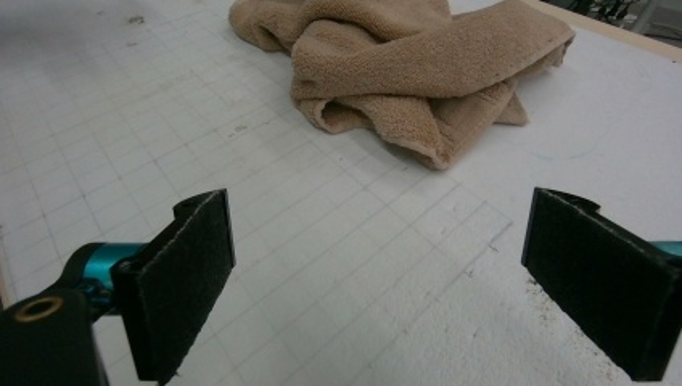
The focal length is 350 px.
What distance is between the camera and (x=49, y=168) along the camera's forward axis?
0.242 m

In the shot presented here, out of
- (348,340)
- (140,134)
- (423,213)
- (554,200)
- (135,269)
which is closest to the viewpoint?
(135,269)

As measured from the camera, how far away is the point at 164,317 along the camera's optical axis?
0.067 metres

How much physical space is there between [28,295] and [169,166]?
0.103m

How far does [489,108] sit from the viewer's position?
0.786 feet

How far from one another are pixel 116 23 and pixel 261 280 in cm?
36.3

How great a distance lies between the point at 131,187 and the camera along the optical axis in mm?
230

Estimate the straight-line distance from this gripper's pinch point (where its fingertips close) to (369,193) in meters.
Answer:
0.109

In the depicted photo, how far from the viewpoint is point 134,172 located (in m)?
0.238

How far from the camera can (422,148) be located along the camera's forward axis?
0.716 ft

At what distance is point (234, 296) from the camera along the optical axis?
18.0 centimetres

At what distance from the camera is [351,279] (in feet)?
0.607

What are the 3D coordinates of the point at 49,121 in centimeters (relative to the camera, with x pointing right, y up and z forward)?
(-23.1, 5.6, 27.4)

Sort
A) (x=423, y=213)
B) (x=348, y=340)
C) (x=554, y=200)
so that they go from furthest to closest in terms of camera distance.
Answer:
(x=423, y=213)
(x=348, y=340)
(x=554, y=200)

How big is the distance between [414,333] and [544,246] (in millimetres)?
94

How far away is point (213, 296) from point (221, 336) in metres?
0.094

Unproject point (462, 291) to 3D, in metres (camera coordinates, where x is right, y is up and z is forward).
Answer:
(0.063, -0.051, 0.179)

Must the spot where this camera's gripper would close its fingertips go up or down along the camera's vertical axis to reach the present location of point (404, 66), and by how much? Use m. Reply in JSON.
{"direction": "up", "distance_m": 0.086}

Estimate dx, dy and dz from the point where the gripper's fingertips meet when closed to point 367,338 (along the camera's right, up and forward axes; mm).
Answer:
(4, -63, 53)

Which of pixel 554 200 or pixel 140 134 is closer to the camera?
pixel 554 200

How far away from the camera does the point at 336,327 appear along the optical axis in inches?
6.65

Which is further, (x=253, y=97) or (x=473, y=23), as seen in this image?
(x=253, y=97)

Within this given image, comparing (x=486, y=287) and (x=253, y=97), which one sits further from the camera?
(x=253, y=97)

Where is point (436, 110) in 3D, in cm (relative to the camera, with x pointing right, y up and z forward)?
(7.0, 6.0, 25.4)

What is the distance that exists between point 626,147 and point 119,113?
0.382m

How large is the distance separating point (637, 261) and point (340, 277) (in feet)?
0.449

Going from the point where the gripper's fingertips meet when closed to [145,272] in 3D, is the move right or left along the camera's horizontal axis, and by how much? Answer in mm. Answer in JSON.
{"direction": "left", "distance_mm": 43}
